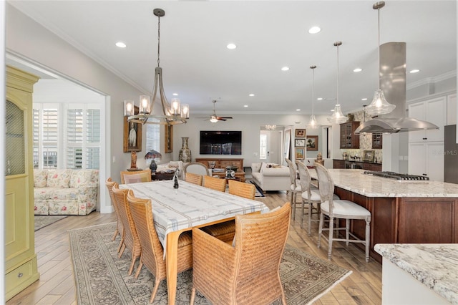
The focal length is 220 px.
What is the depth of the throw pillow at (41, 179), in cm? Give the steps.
Edge pixels: (40, 169), (40, 187)
Physical span ≈ 36.7 cm
Apparent span = 187 − 169 = 18 px
Distance from the camera = focal length × physical span / apparent span = 220 × 36.7 / 18 = 448.6 cm
